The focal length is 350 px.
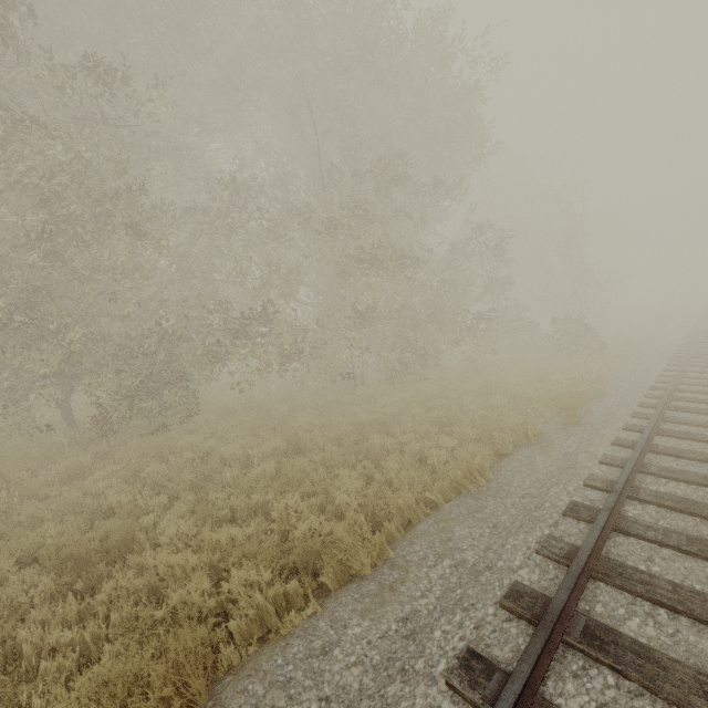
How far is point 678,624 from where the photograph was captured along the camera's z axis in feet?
10.5

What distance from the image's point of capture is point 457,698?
275 centimetres

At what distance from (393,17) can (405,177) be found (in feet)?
16.4

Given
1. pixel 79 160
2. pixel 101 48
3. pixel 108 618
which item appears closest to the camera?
pixel 108 618

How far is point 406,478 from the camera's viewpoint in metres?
6.91

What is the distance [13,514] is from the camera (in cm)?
675

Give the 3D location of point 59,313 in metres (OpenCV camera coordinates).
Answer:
(-7.23, -0.99, 8.68)

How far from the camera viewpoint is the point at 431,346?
16.3 meters

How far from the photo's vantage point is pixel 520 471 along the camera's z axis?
21.2ft

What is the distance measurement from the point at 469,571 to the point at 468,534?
723mm

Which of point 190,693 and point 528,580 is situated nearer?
point 190,693

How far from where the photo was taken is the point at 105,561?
5.29m

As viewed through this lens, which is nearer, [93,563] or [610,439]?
[93,563]

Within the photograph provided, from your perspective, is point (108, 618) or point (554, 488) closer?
point (108, 618)

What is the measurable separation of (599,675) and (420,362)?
43.3ft

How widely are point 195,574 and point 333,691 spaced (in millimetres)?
2621

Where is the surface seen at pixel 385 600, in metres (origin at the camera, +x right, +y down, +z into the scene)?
(0.35, 2.71, 3.90)

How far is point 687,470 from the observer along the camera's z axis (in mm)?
5656

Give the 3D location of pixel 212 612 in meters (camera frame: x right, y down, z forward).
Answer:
(-1.82, 3.33, 4.56)

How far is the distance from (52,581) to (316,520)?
363cm

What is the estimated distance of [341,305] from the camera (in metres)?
13.3

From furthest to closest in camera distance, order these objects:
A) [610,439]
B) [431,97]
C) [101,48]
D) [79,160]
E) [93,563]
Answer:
1. [431,97]
2. [101,48]
3. [79,160]
4. [610,439]
5. [93,563]
